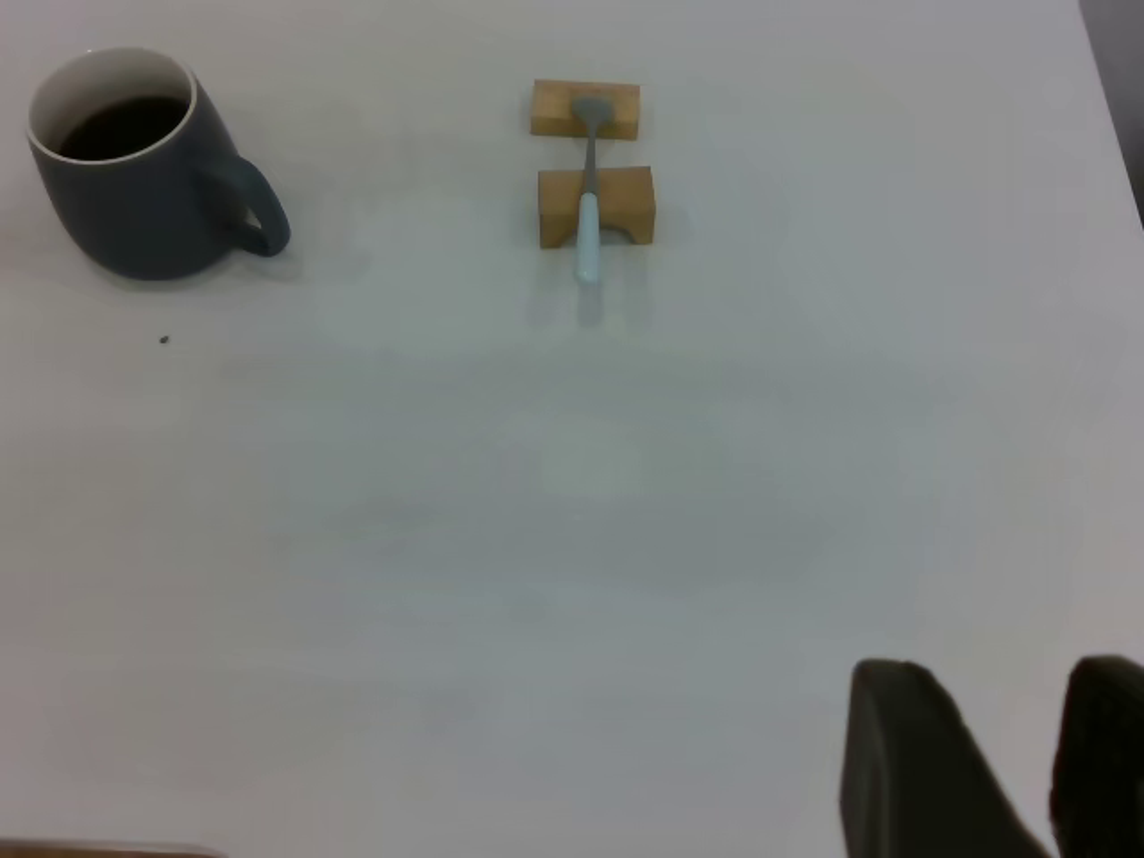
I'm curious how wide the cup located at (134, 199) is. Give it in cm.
9.5 cm, roughly.

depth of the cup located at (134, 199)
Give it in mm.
Estimated at 517 mm.

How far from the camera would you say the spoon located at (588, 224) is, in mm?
556 mm from the camera.

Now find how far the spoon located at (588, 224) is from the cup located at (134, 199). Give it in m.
Approximately 0.219 m.

